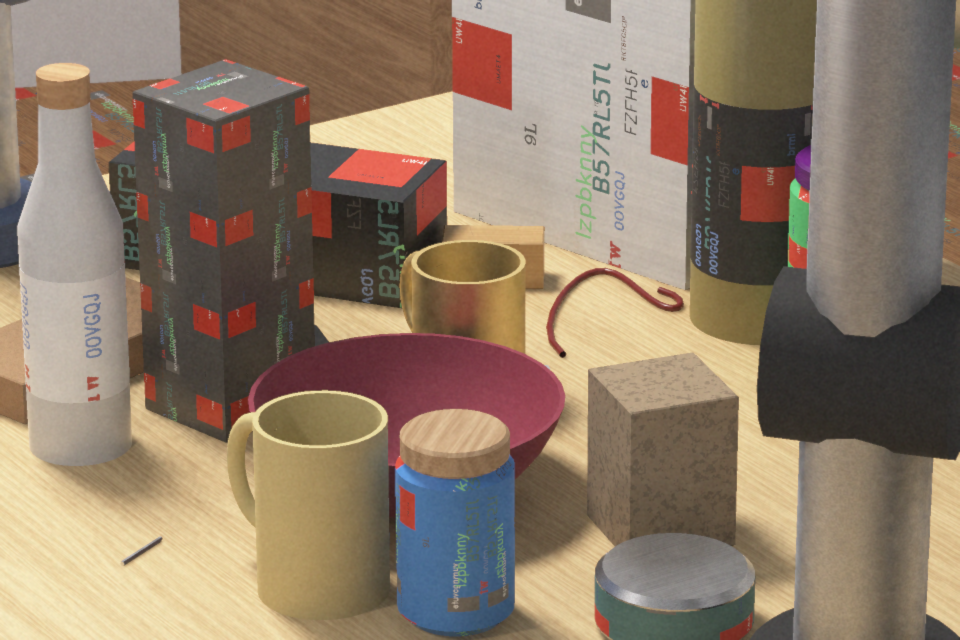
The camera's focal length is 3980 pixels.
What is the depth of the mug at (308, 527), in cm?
215.7
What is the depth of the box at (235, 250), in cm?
232.4
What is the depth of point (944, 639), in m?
2.030
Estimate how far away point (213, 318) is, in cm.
230.1
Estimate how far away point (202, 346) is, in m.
2.315
